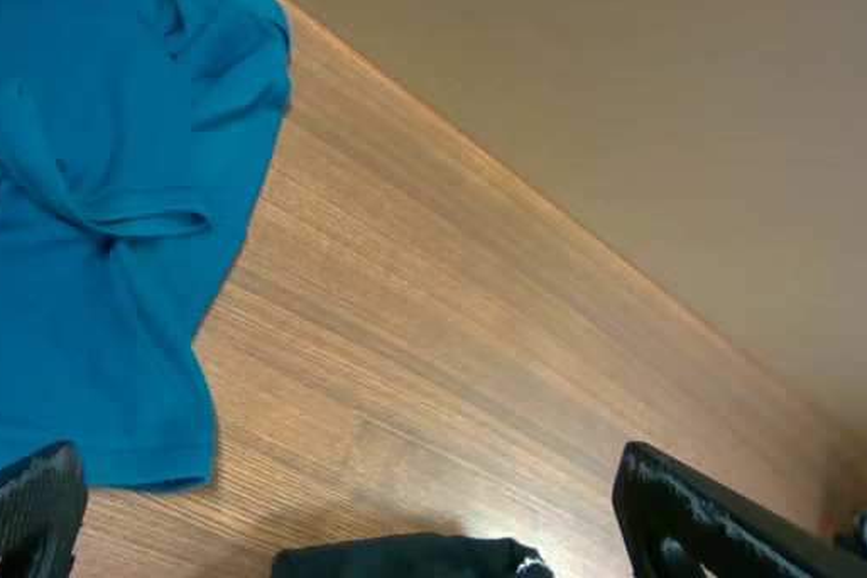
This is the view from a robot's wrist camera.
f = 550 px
In the wrist image, what vertical offset does the bright blue soft T-shirt at (51, 103) have from the end effector's pointing axis?
up by 22 mm
I need to line up with the bright blue soft T-shirt at (51, 103). How far sideways?
left by 176 mm
How far in front of the tool tip does the bright blue soft T-shirt at (51, 103) sit along the gripper's pointing direction, ignoring sideways offset?
256 mm
